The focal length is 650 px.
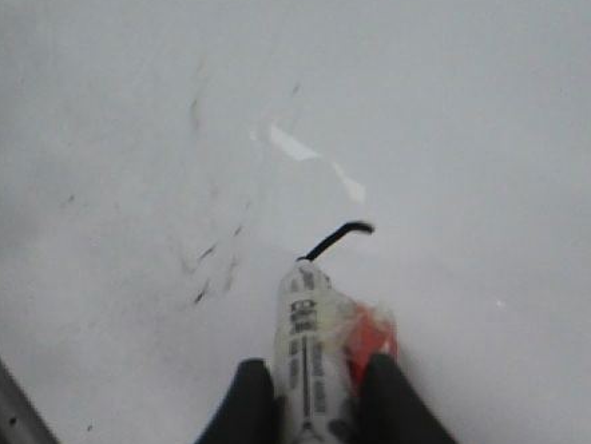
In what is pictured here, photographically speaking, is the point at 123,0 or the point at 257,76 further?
the point at 123,0

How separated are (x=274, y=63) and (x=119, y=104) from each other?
72mm

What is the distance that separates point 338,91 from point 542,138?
63mm

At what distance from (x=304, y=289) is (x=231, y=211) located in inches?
2.30

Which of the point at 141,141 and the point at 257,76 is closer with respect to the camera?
the point at 257,76

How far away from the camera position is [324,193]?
20.0 cm

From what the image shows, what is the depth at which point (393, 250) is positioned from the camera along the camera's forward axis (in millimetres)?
186

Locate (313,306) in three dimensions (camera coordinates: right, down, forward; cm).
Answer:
(0.4, 1.8, 14.1)

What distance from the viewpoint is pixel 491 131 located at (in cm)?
17.3

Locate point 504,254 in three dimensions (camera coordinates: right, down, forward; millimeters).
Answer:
(54, 9, 168)

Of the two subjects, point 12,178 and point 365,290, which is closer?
point 365,290

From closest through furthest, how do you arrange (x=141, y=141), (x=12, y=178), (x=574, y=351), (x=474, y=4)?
(x=574, y=351), (x=474, y=4), (x=141, y=141), (x=12, y=178)

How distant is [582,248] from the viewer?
0.519ft

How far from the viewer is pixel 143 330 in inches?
9.33

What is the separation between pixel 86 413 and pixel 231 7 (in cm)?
15.8

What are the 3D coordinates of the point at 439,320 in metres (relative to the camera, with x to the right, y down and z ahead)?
(0.039, 0.027, 0.177)

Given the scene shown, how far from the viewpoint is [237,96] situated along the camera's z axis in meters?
0.22

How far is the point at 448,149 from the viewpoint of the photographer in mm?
179

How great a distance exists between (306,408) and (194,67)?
0.521 ft

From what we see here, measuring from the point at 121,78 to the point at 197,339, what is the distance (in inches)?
4.12

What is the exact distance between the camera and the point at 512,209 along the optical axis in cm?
16.8

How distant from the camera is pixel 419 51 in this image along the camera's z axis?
0.19m

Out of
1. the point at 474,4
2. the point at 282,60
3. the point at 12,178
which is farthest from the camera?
the point at 12,178
